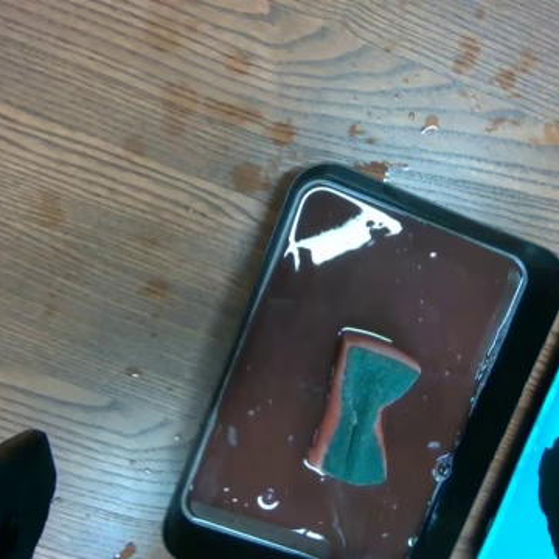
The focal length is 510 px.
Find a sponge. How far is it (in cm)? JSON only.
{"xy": [378, 371], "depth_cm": 32.7}
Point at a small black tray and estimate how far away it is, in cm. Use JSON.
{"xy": [491, 409], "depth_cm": 34.9}
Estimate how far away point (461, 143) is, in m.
0.34
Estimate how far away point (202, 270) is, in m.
0.34
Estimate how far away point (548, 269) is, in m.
0.33
